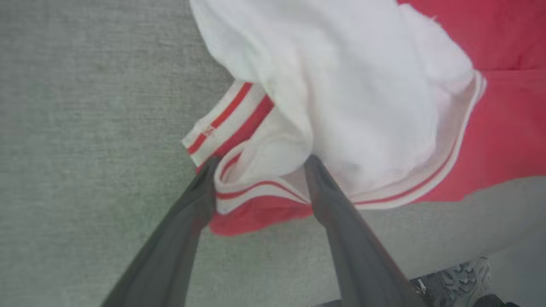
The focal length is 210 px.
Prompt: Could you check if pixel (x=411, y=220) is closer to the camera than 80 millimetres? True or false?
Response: false

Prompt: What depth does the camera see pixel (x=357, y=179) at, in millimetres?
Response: About 115 millimetres from the camera.

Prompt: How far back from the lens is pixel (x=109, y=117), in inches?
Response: It's about 4 inches away.

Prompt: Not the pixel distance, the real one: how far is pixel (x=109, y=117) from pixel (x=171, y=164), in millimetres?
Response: About 34 millimetres, straight-line.

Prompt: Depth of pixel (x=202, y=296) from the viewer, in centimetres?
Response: It's about 12 centimetres away.

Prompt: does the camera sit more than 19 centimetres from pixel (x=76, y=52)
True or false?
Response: false

